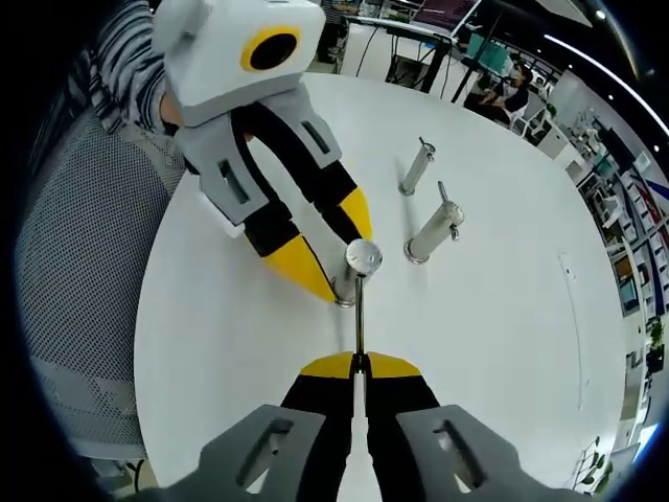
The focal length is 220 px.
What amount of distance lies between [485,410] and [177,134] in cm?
30.2

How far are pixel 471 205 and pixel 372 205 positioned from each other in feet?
0.45

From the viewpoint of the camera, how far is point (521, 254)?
0.23 metres

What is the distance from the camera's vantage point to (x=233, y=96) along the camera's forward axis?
0.252 feet

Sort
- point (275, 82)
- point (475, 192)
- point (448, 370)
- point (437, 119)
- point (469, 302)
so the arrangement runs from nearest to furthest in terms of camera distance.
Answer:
point (275, 82) < point (448, 370) < point (469, 302) < point (475, 192) < point (437, 119)

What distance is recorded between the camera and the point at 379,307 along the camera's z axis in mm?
168

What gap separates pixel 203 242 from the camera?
0.540 feet

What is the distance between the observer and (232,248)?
167 millimetres

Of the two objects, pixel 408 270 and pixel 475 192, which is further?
pixel 475 192

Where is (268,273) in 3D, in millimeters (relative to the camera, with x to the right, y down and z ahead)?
(-62, 14, 165)

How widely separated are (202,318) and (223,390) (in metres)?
0.06

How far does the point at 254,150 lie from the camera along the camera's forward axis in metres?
0.22

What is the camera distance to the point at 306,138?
0.12 m

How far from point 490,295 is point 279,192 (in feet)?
0.77

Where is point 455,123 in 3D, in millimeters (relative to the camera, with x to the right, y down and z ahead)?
(223, -275, 362)

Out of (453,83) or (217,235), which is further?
(453,83)

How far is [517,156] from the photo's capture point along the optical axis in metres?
0.39

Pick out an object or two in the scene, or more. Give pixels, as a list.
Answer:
- cotter pin (358, 315)
